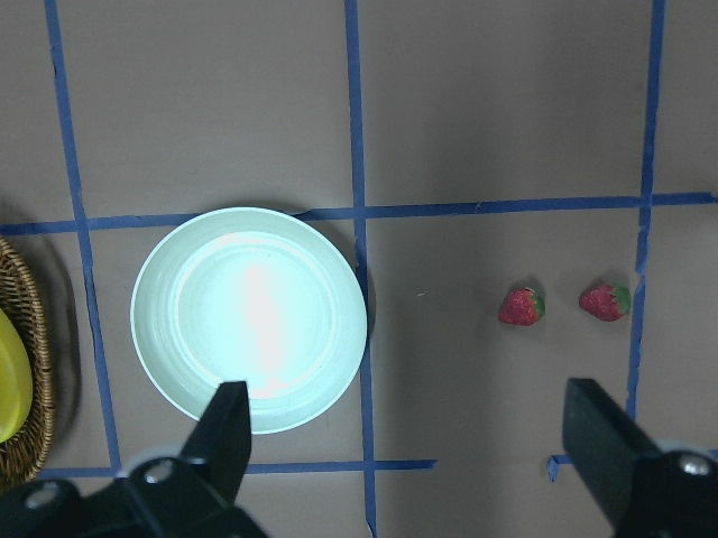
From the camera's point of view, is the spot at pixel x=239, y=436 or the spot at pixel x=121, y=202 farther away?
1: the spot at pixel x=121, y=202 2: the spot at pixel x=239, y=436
1
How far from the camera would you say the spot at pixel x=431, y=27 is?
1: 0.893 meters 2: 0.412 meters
2
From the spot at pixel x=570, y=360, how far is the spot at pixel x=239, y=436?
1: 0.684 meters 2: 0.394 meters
2
